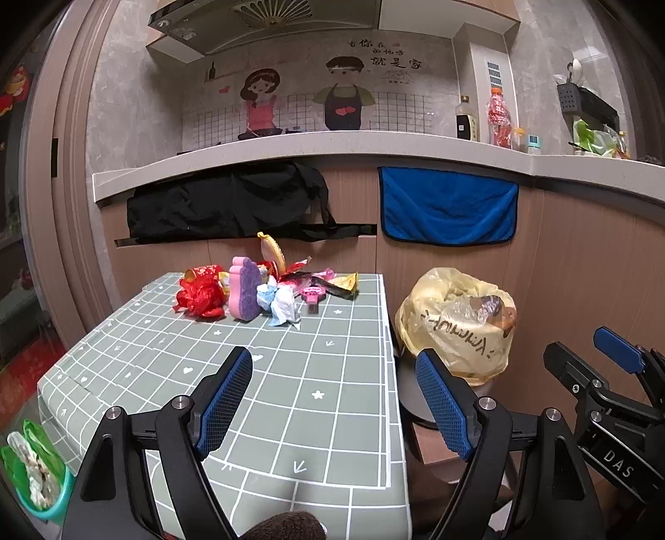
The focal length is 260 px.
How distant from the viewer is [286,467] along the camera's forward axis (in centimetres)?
18.6

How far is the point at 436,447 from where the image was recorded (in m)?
0.43

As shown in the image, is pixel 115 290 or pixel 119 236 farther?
pixel 115 290

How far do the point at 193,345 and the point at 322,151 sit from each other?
44.7cm

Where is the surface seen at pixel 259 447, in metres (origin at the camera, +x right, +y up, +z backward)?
(-0.072, -0.165, -0.205)

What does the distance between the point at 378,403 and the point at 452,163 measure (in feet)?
1.68

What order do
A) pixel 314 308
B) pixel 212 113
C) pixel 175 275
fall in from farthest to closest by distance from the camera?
pixel 212 113, pixel 175 275, pixel 314 308

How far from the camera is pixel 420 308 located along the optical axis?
446 millimetres

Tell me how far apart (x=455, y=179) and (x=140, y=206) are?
86.1 cm

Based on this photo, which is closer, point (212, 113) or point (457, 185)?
point (457, 185)

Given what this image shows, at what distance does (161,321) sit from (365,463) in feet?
1.43

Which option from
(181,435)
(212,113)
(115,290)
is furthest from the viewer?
(212,113)

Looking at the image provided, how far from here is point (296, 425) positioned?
23.5 centimetres

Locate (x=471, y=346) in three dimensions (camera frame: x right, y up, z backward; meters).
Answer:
(0.235, -0.114, -0.379)

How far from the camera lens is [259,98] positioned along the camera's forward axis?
93.6 centimetres

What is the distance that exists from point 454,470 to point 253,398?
0.52m

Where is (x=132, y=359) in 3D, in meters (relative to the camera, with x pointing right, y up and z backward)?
(-0.322, -0.129, -0.303)

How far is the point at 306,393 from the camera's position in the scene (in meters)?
0.28

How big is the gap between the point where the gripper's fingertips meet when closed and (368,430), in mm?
159

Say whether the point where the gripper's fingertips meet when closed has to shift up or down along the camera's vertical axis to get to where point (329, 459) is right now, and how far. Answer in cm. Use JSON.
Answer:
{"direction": "down", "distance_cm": 13.3}

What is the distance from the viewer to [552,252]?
0.42 metres

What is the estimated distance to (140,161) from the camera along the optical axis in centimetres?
77.2

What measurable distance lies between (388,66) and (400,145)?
2.517 ft

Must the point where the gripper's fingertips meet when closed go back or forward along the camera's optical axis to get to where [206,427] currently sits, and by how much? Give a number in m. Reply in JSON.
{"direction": "back", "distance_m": 0.067}

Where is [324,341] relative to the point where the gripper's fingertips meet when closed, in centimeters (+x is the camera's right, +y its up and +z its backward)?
(-1.2, -5.7, -24.3)

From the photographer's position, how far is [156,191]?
574mm

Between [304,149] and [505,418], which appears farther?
[304,149]
